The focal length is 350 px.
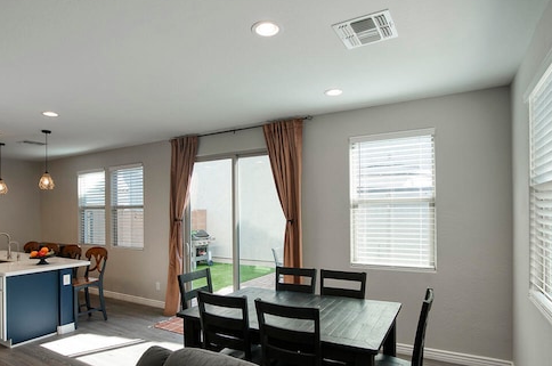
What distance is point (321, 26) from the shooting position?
223 cm

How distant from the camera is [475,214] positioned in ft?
11.0

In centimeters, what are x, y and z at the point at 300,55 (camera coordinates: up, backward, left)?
(93, -261, -18)

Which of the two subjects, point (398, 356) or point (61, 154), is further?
point (61, 154)

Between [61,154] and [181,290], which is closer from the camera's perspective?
[181,290]

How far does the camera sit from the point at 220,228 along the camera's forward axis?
5.00 metres

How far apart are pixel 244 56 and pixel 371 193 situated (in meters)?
2.08

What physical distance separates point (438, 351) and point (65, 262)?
461 cm

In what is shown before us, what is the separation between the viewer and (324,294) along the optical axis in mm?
3138

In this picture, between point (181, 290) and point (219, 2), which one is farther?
point (181, 290)

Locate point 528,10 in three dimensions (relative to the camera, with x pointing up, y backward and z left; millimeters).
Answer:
(983, -2092, -1450)

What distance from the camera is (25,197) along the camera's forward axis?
7360mm

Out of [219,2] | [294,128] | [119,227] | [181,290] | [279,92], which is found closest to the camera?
[219,2]

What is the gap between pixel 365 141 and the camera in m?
3.93

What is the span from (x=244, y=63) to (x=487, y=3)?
1.58 m

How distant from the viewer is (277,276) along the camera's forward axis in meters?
3.38

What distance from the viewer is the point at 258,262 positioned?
462cm

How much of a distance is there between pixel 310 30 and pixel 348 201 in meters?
2.14

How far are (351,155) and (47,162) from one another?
22.2 ft

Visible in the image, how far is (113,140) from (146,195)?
39.5 inches

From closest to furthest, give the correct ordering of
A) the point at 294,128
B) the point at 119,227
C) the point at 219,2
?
the point at 219,2 < the point at 294,128 < the point at 119,227

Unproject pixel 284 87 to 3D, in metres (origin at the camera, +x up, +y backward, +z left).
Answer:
(0.88, -3.27, -0.08)

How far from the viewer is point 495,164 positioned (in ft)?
10.8
